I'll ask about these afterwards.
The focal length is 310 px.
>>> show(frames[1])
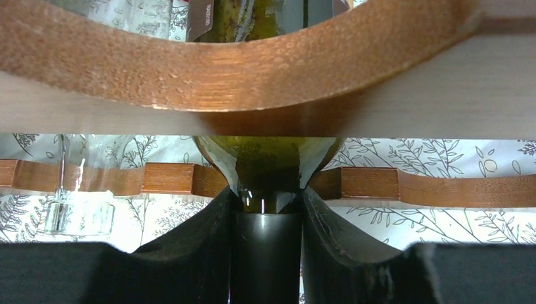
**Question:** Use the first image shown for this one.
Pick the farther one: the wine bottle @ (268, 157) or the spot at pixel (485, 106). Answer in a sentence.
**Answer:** Of the pair the wine bottle @ (268, 157) and the spot at pixel (485, 106), the one farther out is the wine bottle @ (268, 157).

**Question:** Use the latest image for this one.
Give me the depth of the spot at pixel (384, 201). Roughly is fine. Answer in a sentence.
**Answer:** The estimated depth of the spot at pixel (384, 201) from the camera is 6 inches.

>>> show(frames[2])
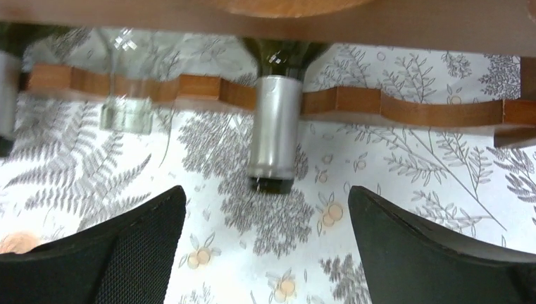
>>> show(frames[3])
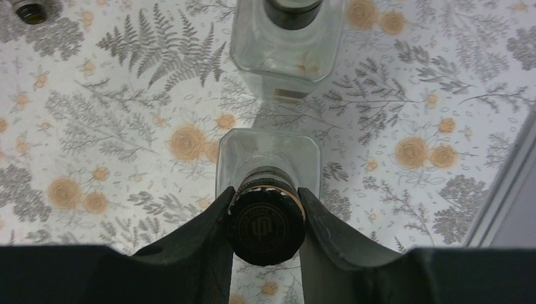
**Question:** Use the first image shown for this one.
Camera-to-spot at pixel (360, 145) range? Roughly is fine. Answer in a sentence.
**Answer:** The distance from the camera to the spot at pixel (360, 145) comes out to 7 inches.

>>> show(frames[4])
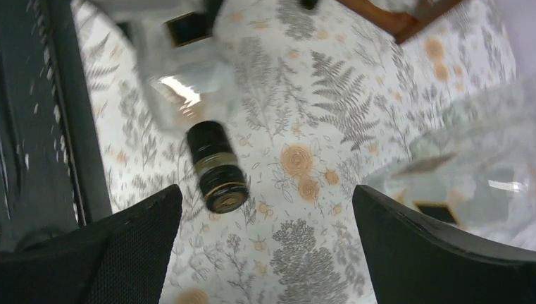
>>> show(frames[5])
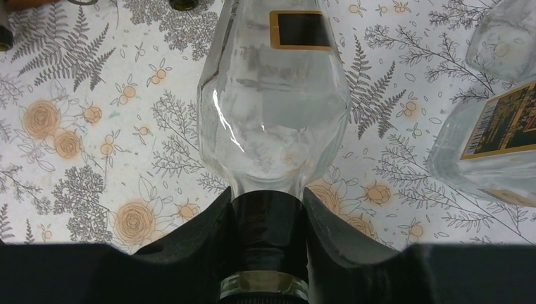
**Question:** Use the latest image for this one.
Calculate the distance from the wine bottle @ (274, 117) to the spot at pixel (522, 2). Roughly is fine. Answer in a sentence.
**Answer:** The real-world distance between the wine bottle @ (274, 117) and the spot at pixel (522, 2) is approximately 12 inches.

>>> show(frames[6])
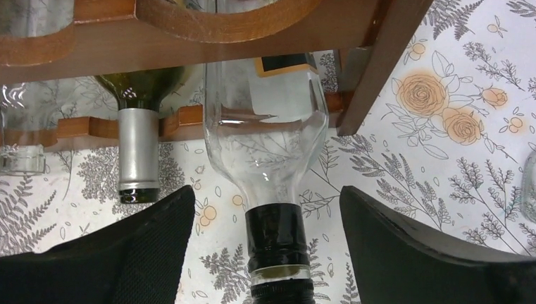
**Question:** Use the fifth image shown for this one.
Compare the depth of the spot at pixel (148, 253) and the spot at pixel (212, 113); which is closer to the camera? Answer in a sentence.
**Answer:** In the depth comparison of the spot at pixel (148, 253) and the spot at pixel (212, 113), the closer one is the spot at pixel (148, 253).

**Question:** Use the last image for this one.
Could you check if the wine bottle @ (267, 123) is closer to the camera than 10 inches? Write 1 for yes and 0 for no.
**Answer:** 1

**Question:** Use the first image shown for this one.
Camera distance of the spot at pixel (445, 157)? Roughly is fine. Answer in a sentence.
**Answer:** The camera sees the spot at pixel (445, 157) at a depth of 7 inches.

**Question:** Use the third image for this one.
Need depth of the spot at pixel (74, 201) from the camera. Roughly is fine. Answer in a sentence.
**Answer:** The spot at pixel (74, 201) sits 15 inches from the camera.

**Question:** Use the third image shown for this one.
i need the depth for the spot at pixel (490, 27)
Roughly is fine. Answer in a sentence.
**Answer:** From where the picture was taken, the spot at pixel (490, 27) is about 15 inches away.

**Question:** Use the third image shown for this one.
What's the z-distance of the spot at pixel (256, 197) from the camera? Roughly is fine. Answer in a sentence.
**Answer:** The spot at pixel (256, 197) lies at roughly 4 inches from the camera.

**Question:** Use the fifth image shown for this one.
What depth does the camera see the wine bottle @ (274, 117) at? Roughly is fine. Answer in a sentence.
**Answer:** Relative to the camera, the wine bottle @ (274, 117) sits at a depth of 5 inches.

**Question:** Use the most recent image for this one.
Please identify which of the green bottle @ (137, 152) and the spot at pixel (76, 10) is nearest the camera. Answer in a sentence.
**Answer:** Measured from the camera, the closer of the green bottle @ (137, 152) and the spot at pixel (76, 10) is the spot at pixel (76, 10).

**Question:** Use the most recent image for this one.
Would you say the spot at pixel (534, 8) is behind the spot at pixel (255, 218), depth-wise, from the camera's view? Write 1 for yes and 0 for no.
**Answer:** 1

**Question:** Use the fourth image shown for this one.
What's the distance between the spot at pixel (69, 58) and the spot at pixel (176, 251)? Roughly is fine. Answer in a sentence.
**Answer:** Measured in 3D, the distance from the spot at pixel (69, 58) to the spot at pixel (176, 251) is 10 inches.

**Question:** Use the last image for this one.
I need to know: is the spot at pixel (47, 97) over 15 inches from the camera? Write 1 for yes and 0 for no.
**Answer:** 0

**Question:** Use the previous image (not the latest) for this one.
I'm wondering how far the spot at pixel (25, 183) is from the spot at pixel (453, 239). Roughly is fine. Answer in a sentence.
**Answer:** The distance from the spot at pixel (453, 239) to the spot at pixel (25, 183) is 16 inches.

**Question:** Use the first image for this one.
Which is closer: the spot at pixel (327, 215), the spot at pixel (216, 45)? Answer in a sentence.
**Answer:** Comparing the spot at pixel (327, 215) with the spot at pixel (216, 45), the nearer to the camera is the spot at pixel (216, 45).

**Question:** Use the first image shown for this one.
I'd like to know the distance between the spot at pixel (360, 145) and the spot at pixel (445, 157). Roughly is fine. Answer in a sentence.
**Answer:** From the spot at pixel (360, 145) to the spot at pixel (445, 157) it is 2 inches.

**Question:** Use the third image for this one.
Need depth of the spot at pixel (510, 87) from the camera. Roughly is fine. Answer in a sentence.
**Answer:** The camera is separated from the spot at pixel (510, 87) by 15 inches.

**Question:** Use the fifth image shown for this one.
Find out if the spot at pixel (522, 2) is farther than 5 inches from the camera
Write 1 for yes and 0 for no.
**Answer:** 1

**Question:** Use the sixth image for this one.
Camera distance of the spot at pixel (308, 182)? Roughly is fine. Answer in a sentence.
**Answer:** From where the picture was taken, the spot at pixel (308, 182) is about 10 inches away.

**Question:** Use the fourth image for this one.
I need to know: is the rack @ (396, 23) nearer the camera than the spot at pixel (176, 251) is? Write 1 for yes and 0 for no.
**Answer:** 0

